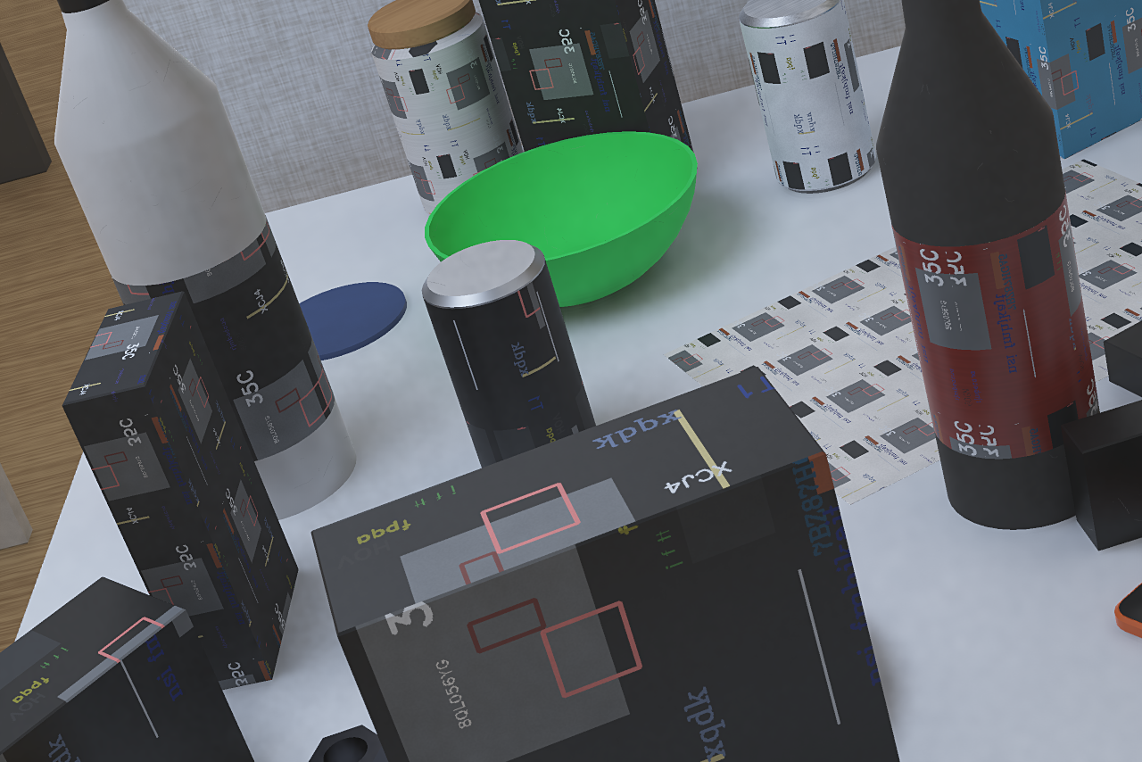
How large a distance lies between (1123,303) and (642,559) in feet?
1.738

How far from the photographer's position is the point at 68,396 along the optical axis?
2.895ft

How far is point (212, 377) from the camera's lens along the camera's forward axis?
96.5 centimetres

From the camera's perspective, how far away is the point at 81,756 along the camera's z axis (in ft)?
2.712

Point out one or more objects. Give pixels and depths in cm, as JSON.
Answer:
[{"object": "can", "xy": [507, 348], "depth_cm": 99.1}, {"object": "bowl", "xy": [576, 208], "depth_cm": 129.2}]

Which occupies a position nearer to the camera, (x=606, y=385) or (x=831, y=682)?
(x=831, y=682)

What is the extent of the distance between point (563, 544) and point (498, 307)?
39.7 cm

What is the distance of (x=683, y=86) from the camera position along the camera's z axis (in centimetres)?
150.5

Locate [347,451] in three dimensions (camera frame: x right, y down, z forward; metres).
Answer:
(-0.127, 0.040, 1.106)

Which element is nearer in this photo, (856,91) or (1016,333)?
(1016,333)

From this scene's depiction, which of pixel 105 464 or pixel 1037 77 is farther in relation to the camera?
pixel 1037 77

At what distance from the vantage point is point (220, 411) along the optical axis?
966 millimetres

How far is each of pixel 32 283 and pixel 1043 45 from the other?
2519mm

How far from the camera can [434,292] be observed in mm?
994

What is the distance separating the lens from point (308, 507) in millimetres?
1086

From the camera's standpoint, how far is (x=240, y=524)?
0.958m

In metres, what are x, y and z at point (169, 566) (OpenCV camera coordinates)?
(-0.190, 0.087, 0.921)

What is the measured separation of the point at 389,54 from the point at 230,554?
0.486 meters
